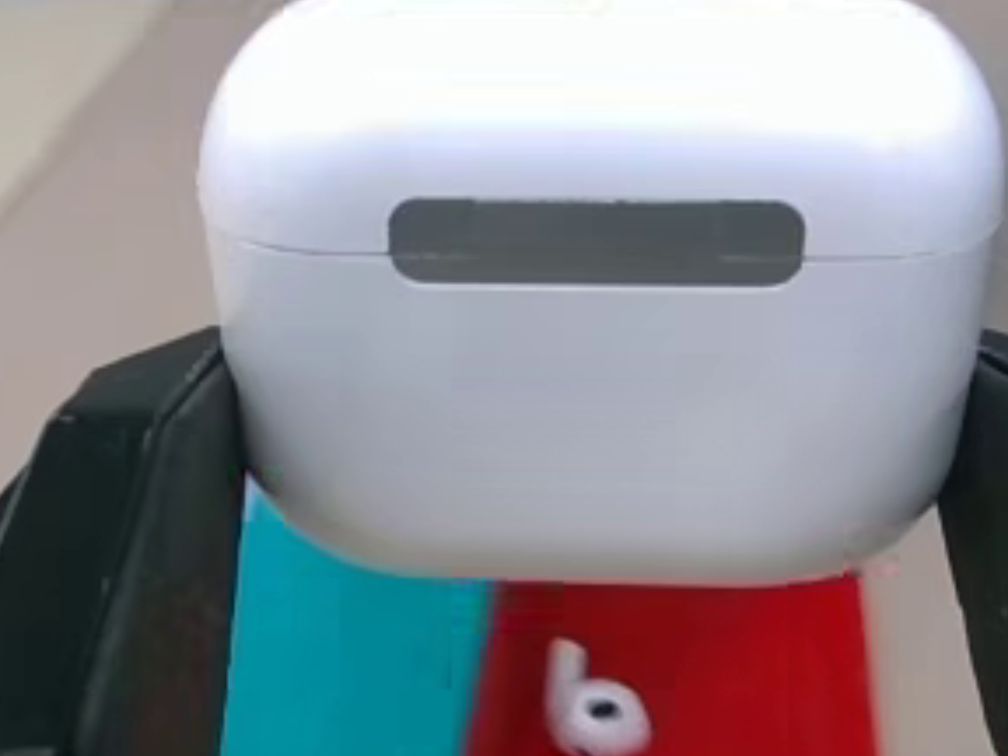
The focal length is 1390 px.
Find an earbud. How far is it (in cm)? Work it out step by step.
Pixel: (596, 719)
Edges: (547, 700), (638, 700)
Size in the image = 638 − 547 = 91 px
Real size ≈ 1.7 cm
Distance from the camera = focal length × real size ÷ size in the image = 1390 × 1.7 ÷ 91 = 26.0 cm
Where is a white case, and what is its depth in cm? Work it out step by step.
Pixel: (603, 260)
Edges: (215, 276), (985, 276)
Size in the image = 985 − 215 = 770 px
Real size ≈ 4.7 cm
Distance from the camera = focal length × real size ÷ size in the image = 1390 × 4.7 ÷ 770 = 8.5 cm
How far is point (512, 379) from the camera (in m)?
0.086
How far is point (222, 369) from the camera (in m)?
0.094
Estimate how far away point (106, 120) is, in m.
0.567
